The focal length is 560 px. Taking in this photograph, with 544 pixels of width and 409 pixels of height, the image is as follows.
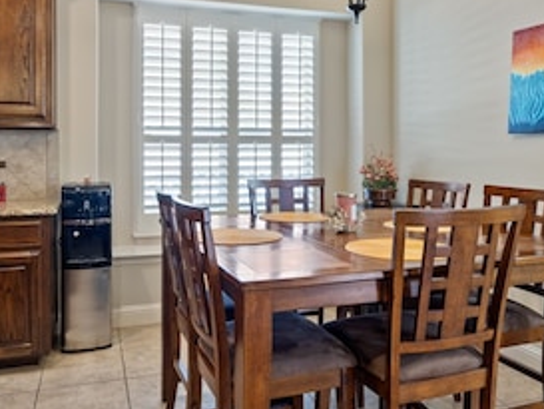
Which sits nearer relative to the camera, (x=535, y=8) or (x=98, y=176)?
(x=535, y=8)

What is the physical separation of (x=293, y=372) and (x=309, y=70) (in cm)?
312

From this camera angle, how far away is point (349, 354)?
5.99ft

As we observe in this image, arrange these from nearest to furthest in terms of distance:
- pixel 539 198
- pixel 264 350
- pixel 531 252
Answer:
pixel 264 350 < pixel 531 252 < pixel 539 198

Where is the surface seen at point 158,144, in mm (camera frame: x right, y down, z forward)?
(-840, -452, 4068)

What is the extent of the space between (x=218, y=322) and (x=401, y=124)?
3.02 m

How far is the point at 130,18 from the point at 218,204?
1.52 m

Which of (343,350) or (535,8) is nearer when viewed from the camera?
(343,350)

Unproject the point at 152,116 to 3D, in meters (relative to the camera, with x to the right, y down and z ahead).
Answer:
(-0.88, -0.65, 4.04)

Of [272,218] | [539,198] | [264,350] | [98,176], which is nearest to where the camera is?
[264,350]

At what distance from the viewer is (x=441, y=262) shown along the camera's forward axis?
1831 mm

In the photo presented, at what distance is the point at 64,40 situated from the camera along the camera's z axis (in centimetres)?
360

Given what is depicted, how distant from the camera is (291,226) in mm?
2627

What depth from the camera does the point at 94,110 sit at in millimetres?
3710

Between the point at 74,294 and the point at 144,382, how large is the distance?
73 cm

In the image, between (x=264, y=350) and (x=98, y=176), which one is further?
(x=98, y=176)

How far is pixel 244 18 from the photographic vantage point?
4154 mm

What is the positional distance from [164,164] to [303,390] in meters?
2.68

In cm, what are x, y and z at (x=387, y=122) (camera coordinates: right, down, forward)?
(92, -66, 439)

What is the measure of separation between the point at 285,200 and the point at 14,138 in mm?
1852

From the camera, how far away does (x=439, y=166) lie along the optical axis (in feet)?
12.7

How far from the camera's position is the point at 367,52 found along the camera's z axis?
4.31 meters

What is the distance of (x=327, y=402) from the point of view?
226cm
